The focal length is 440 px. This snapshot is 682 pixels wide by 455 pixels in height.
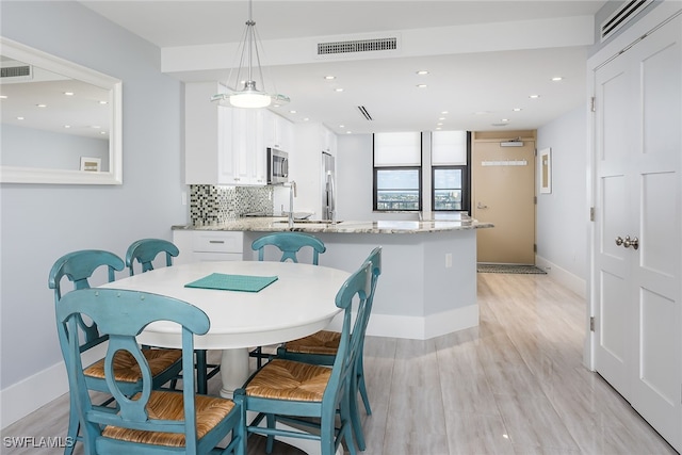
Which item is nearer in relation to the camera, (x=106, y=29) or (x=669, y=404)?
(x=669, y=404)

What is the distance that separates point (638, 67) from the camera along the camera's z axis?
2385 mm

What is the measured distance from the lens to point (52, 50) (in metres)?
2.68

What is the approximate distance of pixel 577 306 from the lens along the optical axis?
4.75 meters

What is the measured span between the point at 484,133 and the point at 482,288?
9.86 feet

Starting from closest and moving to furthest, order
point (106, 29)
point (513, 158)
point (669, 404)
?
point (669, 404)
point (106, 29)
point (513, 158)

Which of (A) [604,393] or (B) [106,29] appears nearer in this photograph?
(A) [604,393]

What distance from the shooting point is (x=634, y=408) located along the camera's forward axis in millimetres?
2404

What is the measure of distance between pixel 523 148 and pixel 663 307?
18.6 feet

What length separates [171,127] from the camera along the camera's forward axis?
3.89m

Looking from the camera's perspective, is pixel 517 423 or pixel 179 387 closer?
pixel 517 423

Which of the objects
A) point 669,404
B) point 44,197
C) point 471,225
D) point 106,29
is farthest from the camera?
point 471,225

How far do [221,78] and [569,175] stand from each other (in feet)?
14.9

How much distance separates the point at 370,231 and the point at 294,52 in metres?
1.54

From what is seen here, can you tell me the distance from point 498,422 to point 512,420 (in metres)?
0.08

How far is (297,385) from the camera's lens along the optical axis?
1.71m

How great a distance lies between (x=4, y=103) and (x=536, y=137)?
7.07m

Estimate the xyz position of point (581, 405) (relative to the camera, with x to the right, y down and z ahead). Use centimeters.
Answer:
(135, 100, 248)

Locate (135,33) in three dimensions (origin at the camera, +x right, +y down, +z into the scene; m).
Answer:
(-1.58, -1.50, 3.40)

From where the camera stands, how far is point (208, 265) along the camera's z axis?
2662mm

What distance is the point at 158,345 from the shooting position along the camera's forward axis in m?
1.53

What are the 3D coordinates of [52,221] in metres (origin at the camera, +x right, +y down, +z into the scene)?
(-1.75, -0.04, 2.68)

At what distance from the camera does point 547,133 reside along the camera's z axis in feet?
22.0
